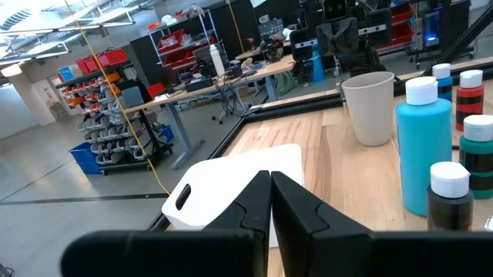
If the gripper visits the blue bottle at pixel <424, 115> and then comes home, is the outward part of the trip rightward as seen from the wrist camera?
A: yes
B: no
A
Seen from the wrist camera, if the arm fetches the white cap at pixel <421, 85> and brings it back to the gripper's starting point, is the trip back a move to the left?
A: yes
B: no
A
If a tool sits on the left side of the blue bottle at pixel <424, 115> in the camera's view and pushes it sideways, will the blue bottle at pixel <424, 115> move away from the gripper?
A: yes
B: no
A
